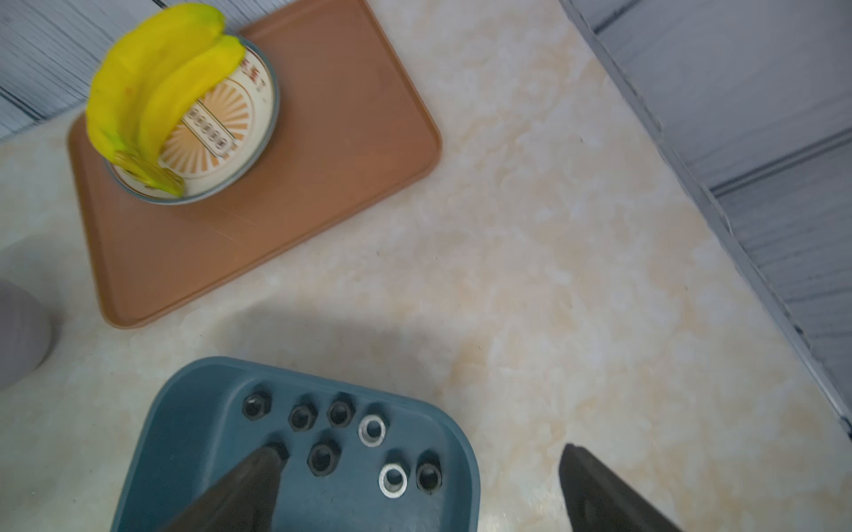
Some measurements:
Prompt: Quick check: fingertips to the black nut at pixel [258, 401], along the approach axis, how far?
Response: 0.137 m forward.

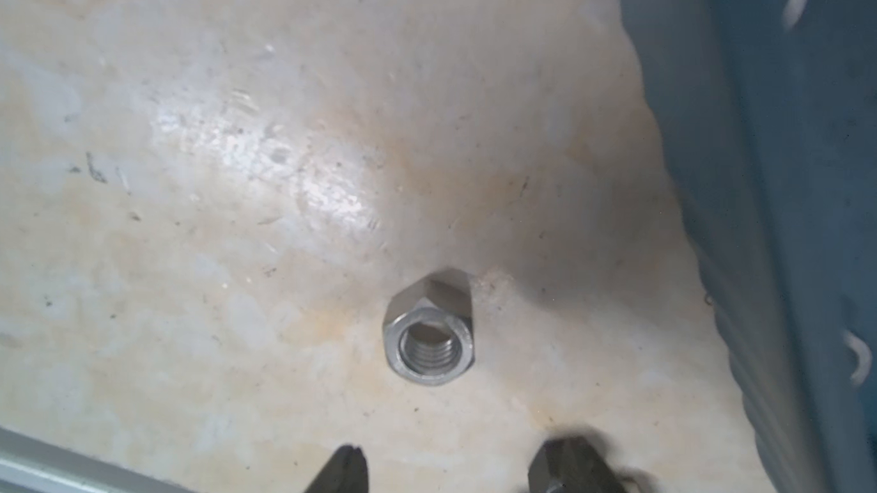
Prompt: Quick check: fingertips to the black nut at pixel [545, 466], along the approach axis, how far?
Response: 0.027 m forward.

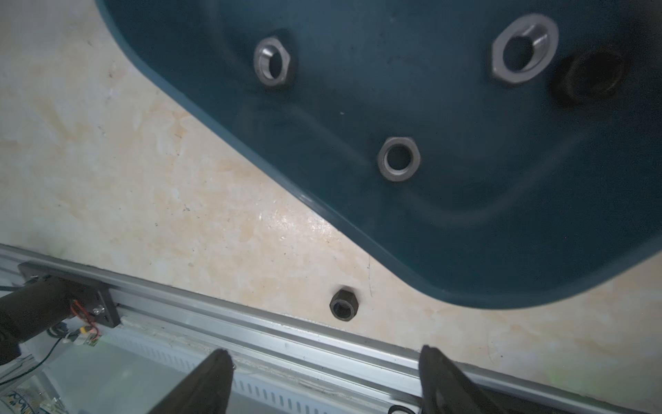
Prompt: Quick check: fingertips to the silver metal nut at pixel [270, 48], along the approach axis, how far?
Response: 0.105 m forward.

